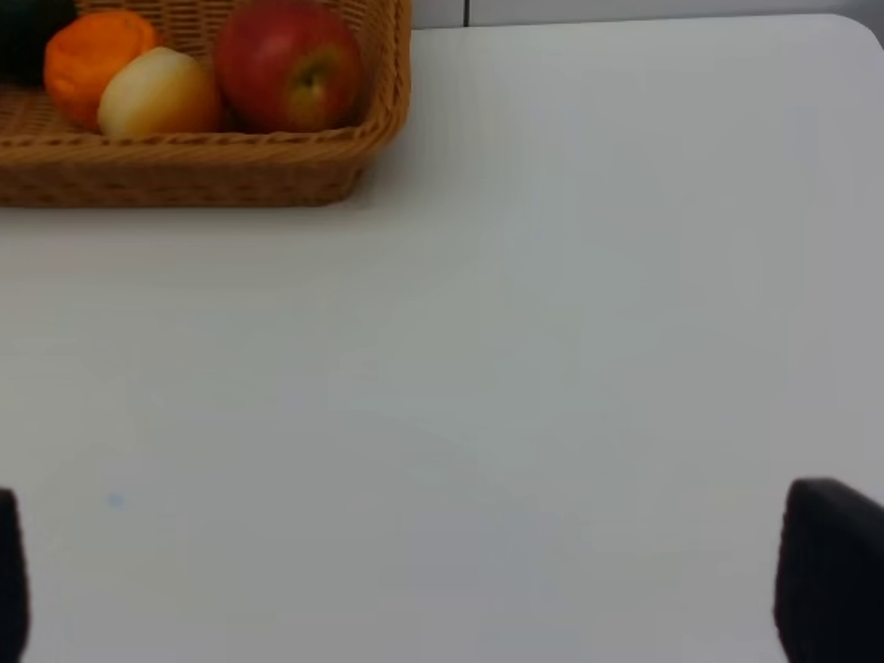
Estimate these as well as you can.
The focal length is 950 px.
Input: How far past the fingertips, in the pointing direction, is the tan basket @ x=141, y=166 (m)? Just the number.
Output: 0.401
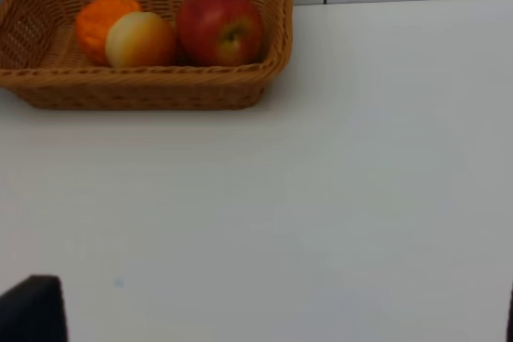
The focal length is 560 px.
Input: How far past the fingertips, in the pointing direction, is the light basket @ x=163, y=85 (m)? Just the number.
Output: 0.388
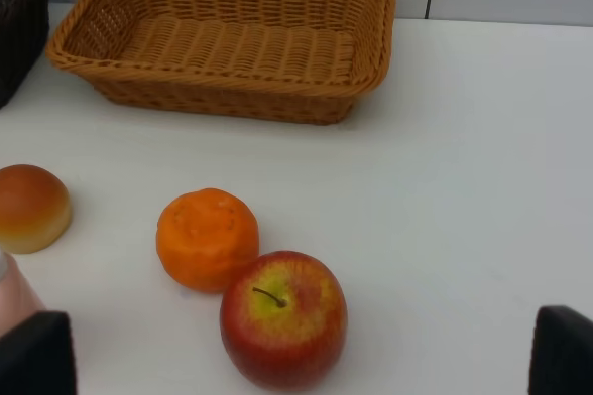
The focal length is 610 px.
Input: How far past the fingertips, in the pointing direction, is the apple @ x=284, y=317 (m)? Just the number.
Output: 0.190
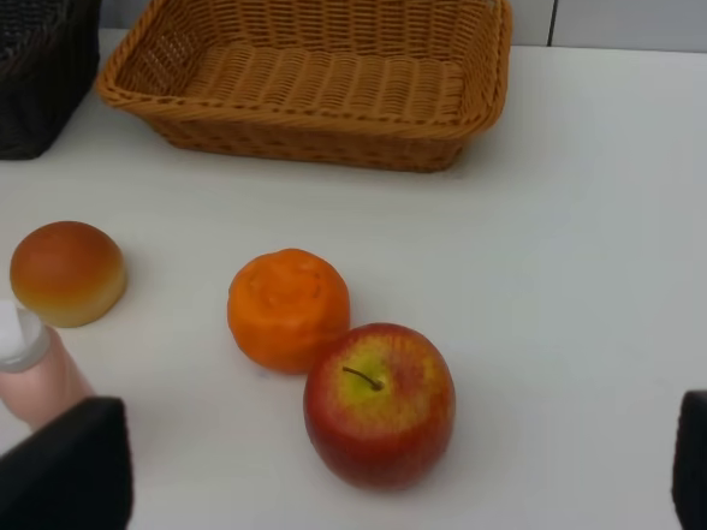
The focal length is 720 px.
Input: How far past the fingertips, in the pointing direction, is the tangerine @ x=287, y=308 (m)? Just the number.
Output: 0.257
